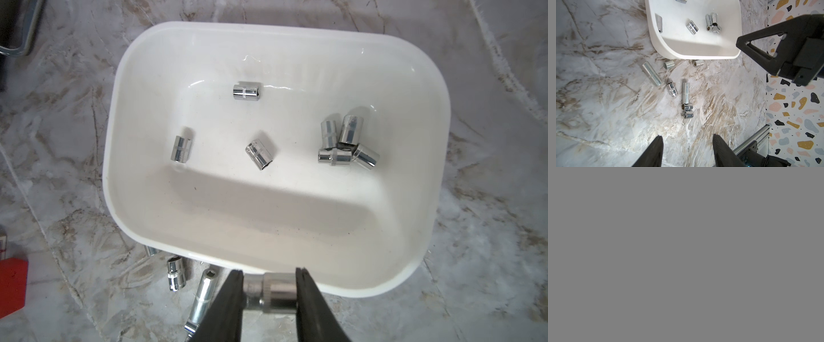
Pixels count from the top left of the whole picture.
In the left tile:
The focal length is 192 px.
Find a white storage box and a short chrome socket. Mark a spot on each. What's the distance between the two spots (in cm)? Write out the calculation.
White storage box: at (414, 260), depth ≈ 12.4 cm
Short chrome socket: at (278, 291), depth ≈ 7.8 cm
Offset across the image ≈ 9.1 cm
Depth offset = 12.4 - 7.8 = 4.6 cm
Distance = sqrt(offset across the image^2 + depth offset^2) = sqrt(9.1^2 + 4.6^2) = 10.2 cm
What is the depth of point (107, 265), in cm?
23.5
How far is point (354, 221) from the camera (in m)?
0.188
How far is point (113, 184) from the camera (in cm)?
15.9
